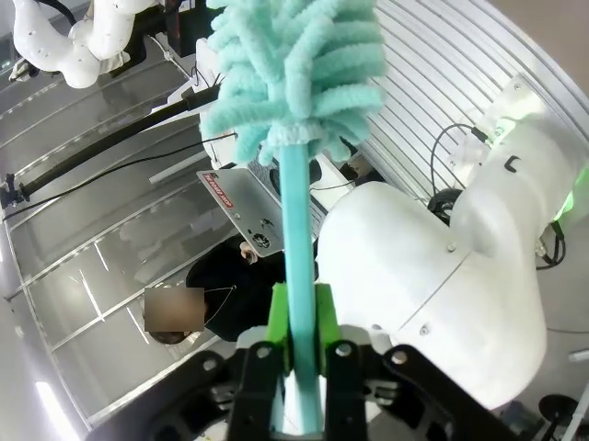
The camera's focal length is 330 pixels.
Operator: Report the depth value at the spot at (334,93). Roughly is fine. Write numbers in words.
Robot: ninety-eight millimetres
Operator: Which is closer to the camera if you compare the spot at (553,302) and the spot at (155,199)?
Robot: the spot at (553,302)
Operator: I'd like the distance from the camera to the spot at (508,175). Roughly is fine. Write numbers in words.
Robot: three hundred fourteen millimetres
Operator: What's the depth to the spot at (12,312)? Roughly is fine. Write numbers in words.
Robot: two thousand ninety-five millimetres
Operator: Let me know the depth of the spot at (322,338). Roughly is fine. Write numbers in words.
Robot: one hundred twelve millimetres
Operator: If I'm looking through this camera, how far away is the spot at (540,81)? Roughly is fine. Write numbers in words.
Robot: three hundred fifty-six millimetres
